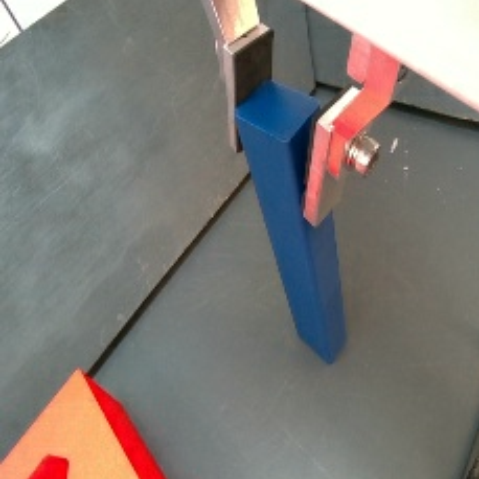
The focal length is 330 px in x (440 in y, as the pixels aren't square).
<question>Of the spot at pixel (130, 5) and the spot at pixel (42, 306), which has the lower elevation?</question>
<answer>The spot at pixel (42, 306).</answer>
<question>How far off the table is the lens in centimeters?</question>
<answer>Roughly 21.9cm.</answer>
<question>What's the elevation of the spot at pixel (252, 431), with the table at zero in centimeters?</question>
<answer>Roughly 0.0cm.</answer>
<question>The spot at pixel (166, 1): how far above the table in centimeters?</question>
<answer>Roughly 12.5cm.</answer>
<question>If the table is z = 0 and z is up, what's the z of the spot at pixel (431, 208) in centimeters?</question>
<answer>Roughly 0.0cm.</answer>
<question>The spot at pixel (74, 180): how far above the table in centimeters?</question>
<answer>Roughly 8.5cm.</answer>
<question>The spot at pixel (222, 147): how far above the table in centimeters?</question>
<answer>Roughly 3.2cm.</answer>
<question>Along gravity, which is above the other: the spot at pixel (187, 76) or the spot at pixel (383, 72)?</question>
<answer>The spot at pixel (383, 72).</answer>
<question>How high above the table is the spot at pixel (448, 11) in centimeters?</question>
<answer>Roughly 18.4cm.</answer>
